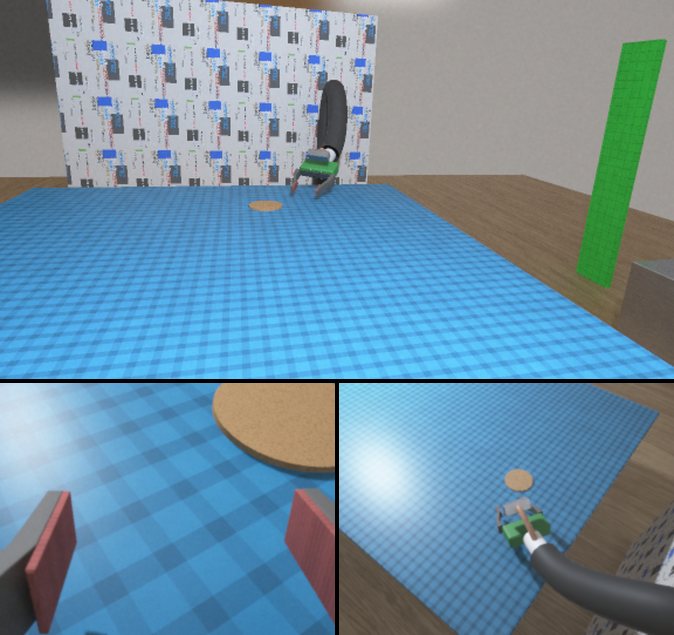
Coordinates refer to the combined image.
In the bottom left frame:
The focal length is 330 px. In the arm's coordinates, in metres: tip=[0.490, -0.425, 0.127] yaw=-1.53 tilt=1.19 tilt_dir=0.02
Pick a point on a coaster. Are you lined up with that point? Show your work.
Coaster: at (294, 421)
Going straight down, the gripper lands at: (172, 560)
Error right in the picture ≈ 0.069 m
Error up in the picture ≈ 0.082 m
Picture right, in the arm's axes = (cos(yaw), sin(yaw)) = (cos(-1.53), sin(-1.53)) = (0.041, -0.999)
Picture up, in the arm's axes = (-sin(yaw), cos(yaw)) = (0.999, 0.041)
Move = error right × picture right + error up × picture up = 0.069 × (0.041, -0.999) + 0.082 × (0.999, 0.041) = (0.085, -0.066) m
Goal = tip + move = (0.490, -0.425) + (0.085, -0.066) = (0.575, -0.491) m
Length of the move = √(0.085² + (-0.066)²) = 0.108 m
Lined up (within 0.02 m)? 0.108 ≥ 0.02, so no
